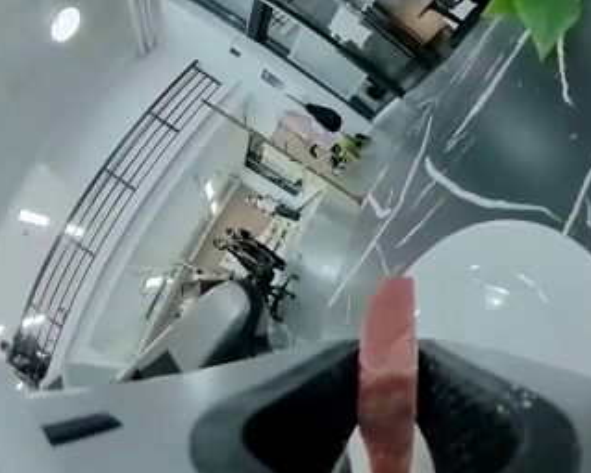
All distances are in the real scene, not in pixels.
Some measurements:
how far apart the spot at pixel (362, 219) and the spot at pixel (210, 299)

Approximately 9.7 inches.

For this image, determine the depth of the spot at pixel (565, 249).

Approximately 2.9 inches.

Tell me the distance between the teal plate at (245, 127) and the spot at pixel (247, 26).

The camera can't see the teal plate from here.

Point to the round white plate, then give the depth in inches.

(525, 290), 3.5 inches

